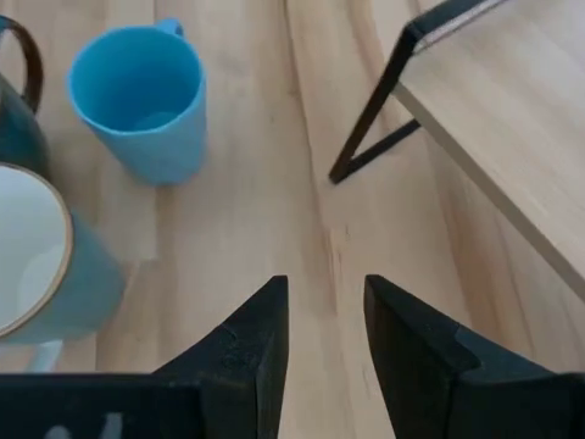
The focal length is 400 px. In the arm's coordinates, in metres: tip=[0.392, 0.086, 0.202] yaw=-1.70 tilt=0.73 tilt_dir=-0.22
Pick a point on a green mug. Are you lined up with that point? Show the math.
Green mug: at (16, 281)
Where the gripper would land if lowered vertically: (285, 344)
Offset right in the picture: about -0.139 m
Offset up in the picture: about 0.019 m
Picture right, in the arm's axes = (cos(yaw), sin(yaw)) = (cos(-1.70), sin(-1.70)) = (-0.129, -0.992)
Picture up, in the arm's axes = (-sin(yaw), cos(yaw)) = (0.992, -0.129)
Move = offset right * picture right + offset up * picture up = -0.139 * (-0.129, -0.992) + 0.019 * (0.992, -0.129) = (0.037, 0.135) m
New position = tip + move = (0.392, 0.086) + (0.037, 0.135) = (0.429, 0.221) m
Length of the move = sqrt(0.037^2 + 0.135^2) = 0.140 m
Lined up (within 0.02 m)? 0.140 >= 0.02, so no
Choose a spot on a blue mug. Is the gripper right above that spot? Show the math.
Blue mug: at (138, 78)
Where the gripper would land if lowered vertically: (285, 344)
Offset right in the picture: about -0.122 m
Offset up in the picture: about 0.194 m
Picture right, in the arm's axes = (cos(yaw), sin(yaw)) = (cos(-1.70), sin(-1.70)) = (-0.129, -0.992)
Picture up, in the arm's axes = (-sin(yaw), cos(yaw)) = (0.992, -0.129)
Move = offset right * picture right + offset up * picture up = -0.122 * (-0.129, -0.992) + 0.194 * (0.992, -0.129) = (0.208, 0.096) m
New position = tip + move = (0.392, 0.086) + (0.208, 0.096) = (0.600, 0.182) m
Length of the move = sqrt(0.208^2 + 0.096^2) = 0.229 m
Lined up (within 0.02 m)? 0.229 >= 0.02, so no
